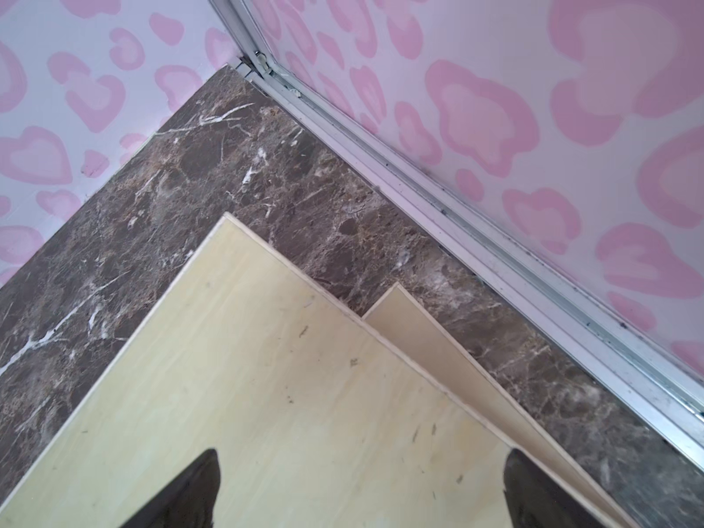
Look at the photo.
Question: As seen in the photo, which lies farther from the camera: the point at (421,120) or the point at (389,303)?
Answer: the point at (421,120)

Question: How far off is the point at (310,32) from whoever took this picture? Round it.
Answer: 30 centimetres

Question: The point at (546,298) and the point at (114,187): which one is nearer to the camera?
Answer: the point at (546,298)

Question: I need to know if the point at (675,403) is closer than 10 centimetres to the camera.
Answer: no

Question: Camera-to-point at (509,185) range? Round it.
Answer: 22 centimetres

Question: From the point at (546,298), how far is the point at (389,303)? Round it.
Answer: 13 centimetres

